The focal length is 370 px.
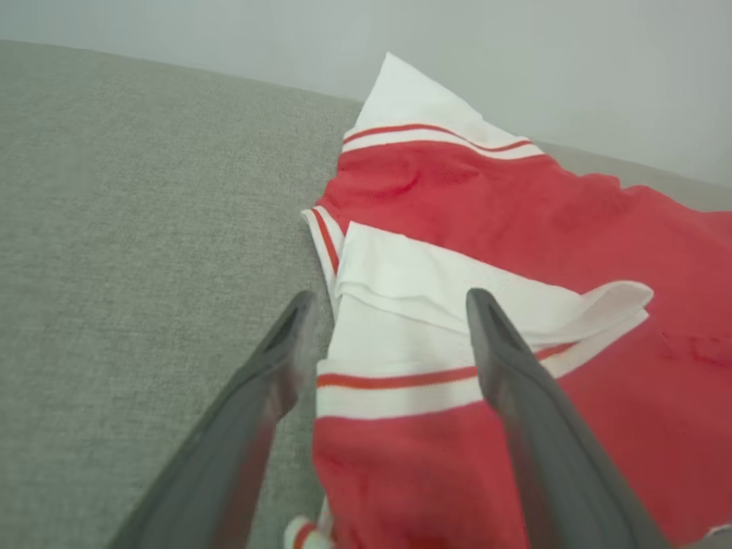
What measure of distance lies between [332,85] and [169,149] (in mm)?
316

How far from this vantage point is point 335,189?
198 mm

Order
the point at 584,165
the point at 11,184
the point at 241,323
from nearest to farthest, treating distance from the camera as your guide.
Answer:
1. the point at 241,323
2. the point at 11,184
3. the point at 584,165

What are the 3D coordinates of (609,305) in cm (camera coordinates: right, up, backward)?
(10.5, -1.3, -15.3)

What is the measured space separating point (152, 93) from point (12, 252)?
0.490ft

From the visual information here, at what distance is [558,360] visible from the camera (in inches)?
6.01

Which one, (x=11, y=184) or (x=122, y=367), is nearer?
(x=122, y=367)

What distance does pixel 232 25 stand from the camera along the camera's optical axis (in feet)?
1.37

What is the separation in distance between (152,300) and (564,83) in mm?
546

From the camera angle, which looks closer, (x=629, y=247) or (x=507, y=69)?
(x=629, y=247)

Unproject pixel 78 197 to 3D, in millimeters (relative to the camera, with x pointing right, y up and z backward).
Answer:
(-130, 35, -172)

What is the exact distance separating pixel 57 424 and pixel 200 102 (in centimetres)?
21.2

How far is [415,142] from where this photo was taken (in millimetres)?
208

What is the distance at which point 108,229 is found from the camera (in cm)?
16.3

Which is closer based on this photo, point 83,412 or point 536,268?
point 83,412

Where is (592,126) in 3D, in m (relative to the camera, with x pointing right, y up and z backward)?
(0.327, 0.214, -0.521)

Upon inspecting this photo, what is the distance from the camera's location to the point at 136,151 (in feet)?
0.66

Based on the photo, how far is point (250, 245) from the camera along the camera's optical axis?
6.71 inches

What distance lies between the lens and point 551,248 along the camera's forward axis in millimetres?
207

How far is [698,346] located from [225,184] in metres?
0.26

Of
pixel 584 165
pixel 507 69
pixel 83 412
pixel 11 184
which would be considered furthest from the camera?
pixel 507 69

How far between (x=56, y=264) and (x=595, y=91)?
0.60 metres

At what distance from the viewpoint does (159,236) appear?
16.5 cm
